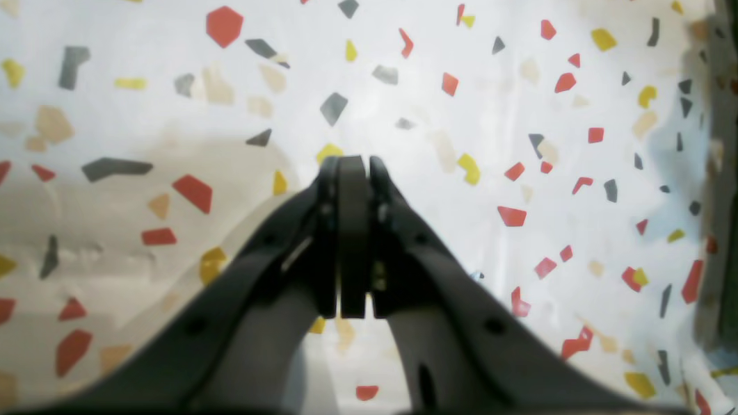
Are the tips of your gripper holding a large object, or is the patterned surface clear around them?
They aren't holding a large object, and the patterned surface around them is clear.

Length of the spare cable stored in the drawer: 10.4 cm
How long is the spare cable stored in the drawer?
10.4 cm

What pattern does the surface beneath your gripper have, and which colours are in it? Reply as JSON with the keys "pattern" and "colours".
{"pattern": "scattered irregular terrazzo-like chips", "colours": ["red", "yellow", "grey", "beige", "white"]}

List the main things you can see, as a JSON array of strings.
["black gripper", "white surface covering with multicoloured chip pattern", "dark area at the right edge"]

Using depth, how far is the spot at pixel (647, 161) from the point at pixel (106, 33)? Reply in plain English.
Straight line: 9.0 in.

